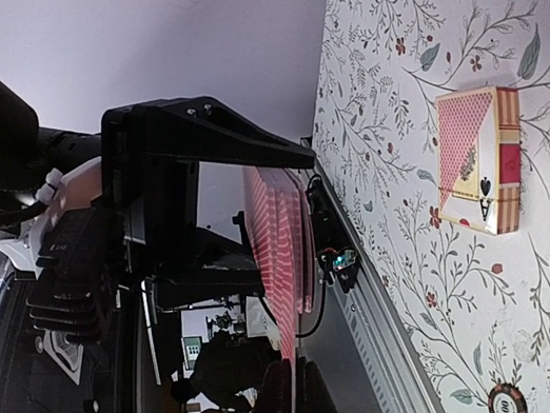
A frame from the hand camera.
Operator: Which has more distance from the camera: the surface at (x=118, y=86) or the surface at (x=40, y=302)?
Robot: the surface at (x=118, y=86)
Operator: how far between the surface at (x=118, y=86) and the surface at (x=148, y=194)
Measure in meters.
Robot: 0.484 metres
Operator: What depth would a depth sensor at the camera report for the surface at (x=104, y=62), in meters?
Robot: 0.524 metres
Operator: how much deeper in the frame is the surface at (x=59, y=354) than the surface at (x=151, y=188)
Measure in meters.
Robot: 3.245 metres
